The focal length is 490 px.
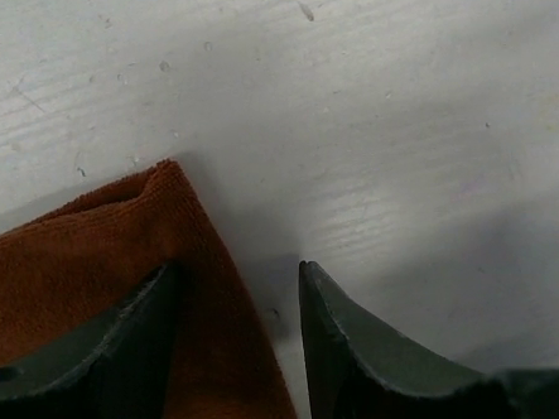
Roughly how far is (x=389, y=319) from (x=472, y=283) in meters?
0.030

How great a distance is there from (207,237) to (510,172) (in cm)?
9.7

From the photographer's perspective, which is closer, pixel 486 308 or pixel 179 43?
pixel 179 43

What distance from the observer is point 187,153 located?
0.482 ft

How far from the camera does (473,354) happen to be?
0.174m

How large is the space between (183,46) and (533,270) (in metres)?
0.134

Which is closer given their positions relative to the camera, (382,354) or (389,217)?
(382,354)

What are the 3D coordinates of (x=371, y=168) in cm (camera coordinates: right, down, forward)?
(2.8, -1.3, 15.3)

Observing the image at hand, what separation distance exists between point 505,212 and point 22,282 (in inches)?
6.03

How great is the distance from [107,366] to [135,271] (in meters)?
0.075

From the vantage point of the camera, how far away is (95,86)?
0.458 ft

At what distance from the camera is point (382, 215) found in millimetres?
157

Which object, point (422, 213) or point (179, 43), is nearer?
point (179, 43)

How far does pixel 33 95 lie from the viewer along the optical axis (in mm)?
139

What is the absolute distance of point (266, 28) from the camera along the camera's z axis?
5.47 inches

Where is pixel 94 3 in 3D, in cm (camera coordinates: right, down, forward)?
(-5.2, -5.8, 13.3)

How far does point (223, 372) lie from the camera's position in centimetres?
16.2

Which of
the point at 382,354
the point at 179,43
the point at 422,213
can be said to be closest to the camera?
the point at 382,354

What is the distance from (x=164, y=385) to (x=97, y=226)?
51 mm

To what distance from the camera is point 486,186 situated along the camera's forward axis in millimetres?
157

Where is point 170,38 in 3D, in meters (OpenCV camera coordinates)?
(-0.031, -0.049, 0.137)

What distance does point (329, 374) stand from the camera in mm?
86

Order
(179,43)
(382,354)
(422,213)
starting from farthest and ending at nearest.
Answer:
(422,213) > (179,43) > (382,354)
